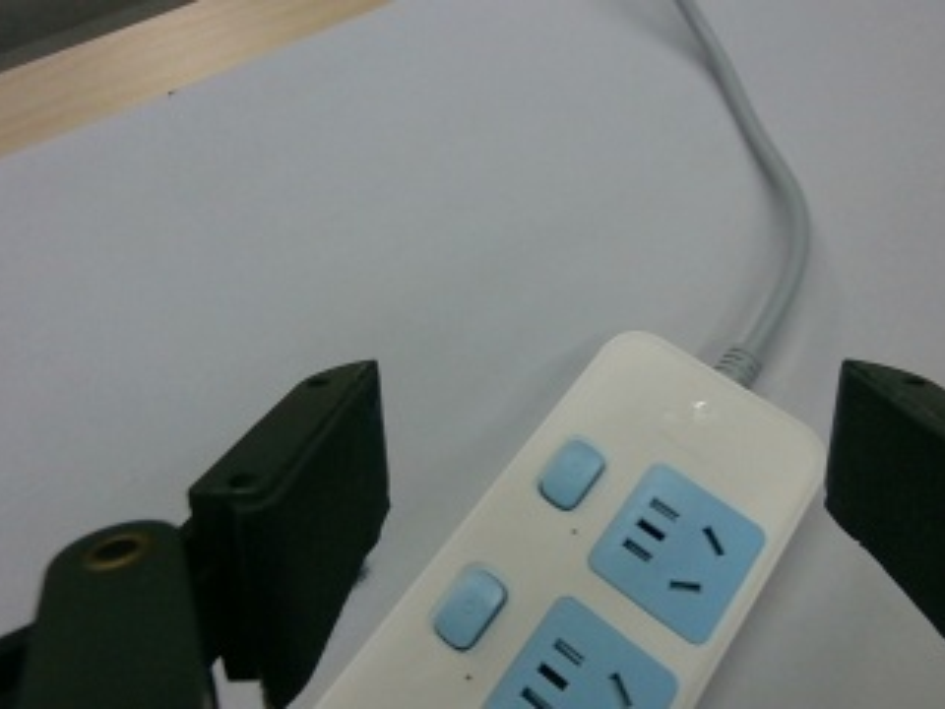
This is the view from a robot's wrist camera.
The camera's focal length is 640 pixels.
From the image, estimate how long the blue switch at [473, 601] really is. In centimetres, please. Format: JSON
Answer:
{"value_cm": 1.8}
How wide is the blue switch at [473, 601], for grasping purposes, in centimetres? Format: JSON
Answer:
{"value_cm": 1.2}
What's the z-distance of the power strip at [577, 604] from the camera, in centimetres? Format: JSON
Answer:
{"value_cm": 15.7}
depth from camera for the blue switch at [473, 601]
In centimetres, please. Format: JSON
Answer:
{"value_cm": 15.8}
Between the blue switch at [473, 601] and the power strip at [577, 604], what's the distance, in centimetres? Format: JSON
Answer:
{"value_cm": 2.6}
